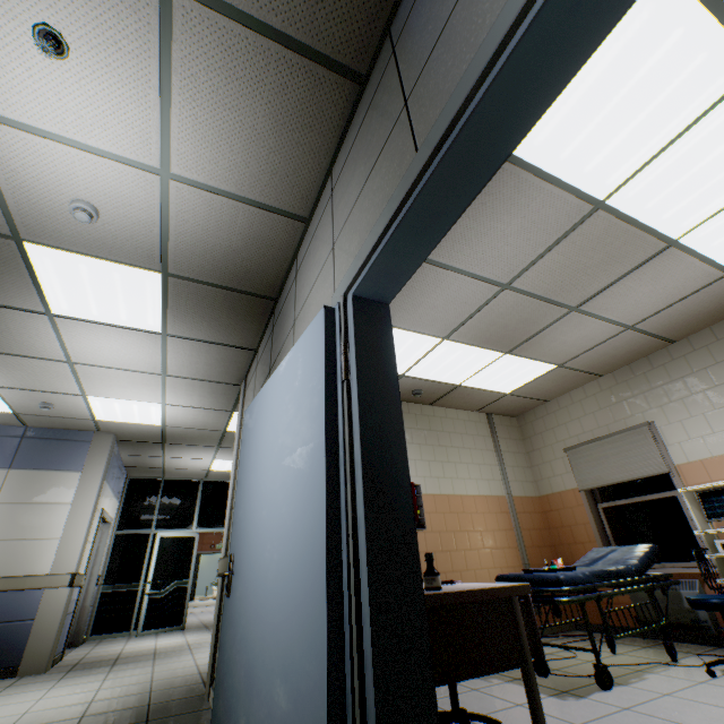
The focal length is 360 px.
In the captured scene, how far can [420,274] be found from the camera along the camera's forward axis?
335 cm

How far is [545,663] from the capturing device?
3.31 metres

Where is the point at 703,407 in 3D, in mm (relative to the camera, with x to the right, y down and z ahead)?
(4144, 557, 4398)

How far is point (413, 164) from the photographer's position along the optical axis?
1.26 m

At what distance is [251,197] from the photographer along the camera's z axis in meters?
2.57

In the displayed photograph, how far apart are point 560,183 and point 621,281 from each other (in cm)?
158

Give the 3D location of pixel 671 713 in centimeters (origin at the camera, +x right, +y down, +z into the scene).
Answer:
(206, 234, 242)

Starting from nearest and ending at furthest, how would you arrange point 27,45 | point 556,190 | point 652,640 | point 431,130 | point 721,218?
1. point 431,130
2. point 27,45
3. point 556,190
4. point 721,218
5. point 652,640

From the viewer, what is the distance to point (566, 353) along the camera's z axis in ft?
15.9

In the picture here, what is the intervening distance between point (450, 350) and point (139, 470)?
8036mm

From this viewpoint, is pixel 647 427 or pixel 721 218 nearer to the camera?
pixel 721 218

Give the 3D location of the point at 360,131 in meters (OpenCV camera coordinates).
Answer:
(-0.01, -1.27, 2.00)

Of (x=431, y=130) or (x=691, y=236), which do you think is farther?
(x=691, y=236)

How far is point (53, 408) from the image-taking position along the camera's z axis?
5410mm

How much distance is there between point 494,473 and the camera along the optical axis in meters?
6.05

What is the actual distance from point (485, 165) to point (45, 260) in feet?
11.4

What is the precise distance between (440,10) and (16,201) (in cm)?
292

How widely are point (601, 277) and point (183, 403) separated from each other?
18.4 feet

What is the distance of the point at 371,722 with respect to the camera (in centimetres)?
98

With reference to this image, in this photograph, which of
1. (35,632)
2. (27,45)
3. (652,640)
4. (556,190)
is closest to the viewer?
(27,45)

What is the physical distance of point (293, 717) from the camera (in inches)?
45.8

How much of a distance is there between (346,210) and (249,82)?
0.87m

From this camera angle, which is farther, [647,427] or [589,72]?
[647,427]
